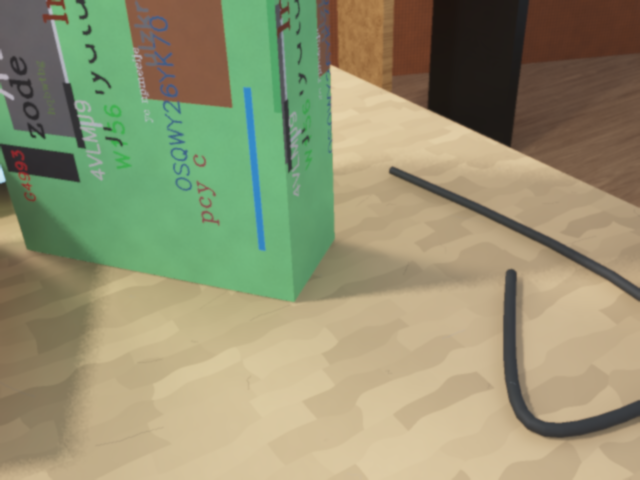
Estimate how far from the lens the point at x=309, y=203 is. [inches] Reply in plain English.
About 12.8 inches from the camera.

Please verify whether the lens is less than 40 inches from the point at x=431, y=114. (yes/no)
Yes

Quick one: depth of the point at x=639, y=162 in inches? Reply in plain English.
Close to 92.2 inches.

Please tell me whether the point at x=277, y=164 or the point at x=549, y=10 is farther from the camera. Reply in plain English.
The point at x=549, y=10 is more distant.

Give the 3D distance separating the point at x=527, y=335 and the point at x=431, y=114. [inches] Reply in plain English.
Roughly 10.4 inches in a straight line.

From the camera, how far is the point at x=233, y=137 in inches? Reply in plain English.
It's roughly 11.4 inches from the lens.

